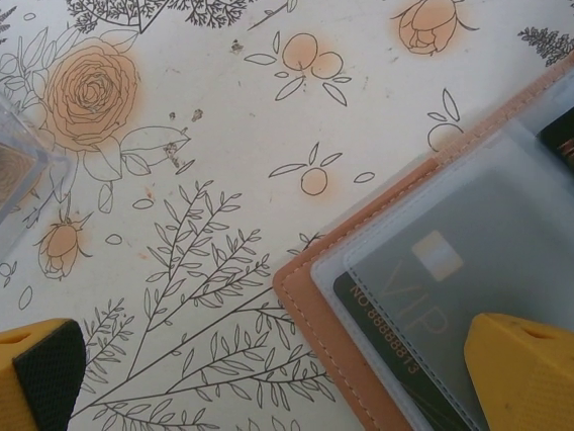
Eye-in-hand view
Operator: In the end effector's frame, what displacement reaches the card holder at (468, 170)? Measure in inches. Write numbers in words.
Robot: Two inches right, then one inch up, then one inch forward
Operator: In which lateral direction, left or right, does the black VIP credit card at (437, 410) sit relative to the gripper?
Robot: Right
Operator: The black VIP credit card at (437, 410): does the gripper go up or down in its camera picture to point straight at it?
Robot: Down
